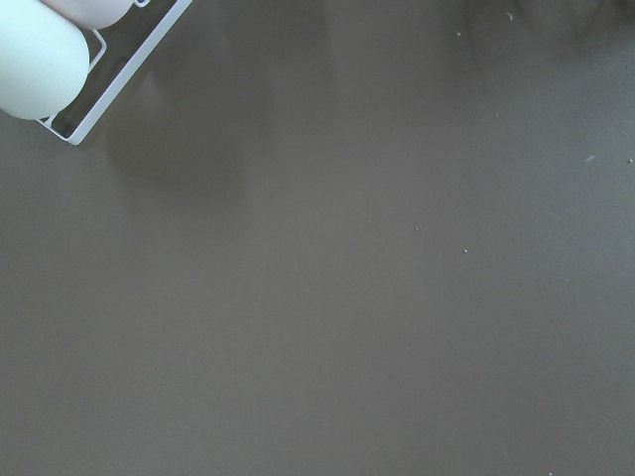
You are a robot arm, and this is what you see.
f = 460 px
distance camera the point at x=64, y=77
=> About 28.9 centimetres from the camera.
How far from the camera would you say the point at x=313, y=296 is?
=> Depth: 36.6 centimetres.
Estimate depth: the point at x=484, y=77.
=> Maybe 37.7 centimetres.
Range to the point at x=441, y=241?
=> I'd say 36.7 centimetres.
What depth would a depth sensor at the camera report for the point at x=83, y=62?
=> Close to 29.8 centimetres.
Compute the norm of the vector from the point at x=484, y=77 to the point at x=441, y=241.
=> ~14.0 centimetres
